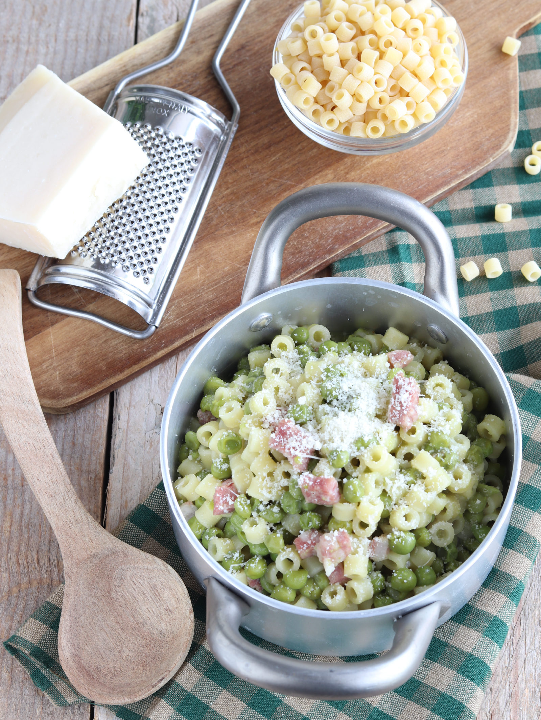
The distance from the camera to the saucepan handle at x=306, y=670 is 34.4 centimeters.
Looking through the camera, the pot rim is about 35.7 centimeters away.
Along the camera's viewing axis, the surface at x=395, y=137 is 49.4 centimeters out.
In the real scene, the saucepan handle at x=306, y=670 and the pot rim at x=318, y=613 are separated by 2.2 centimeters, point to point.
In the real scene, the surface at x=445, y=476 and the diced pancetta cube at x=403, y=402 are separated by 3.4 centimeters, point to point.
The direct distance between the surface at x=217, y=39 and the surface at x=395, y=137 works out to 12.4 centimeters.
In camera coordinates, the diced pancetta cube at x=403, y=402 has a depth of 39.0 centimeters.
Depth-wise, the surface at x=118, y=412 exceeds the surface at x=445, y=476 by 11.7 centimeters.
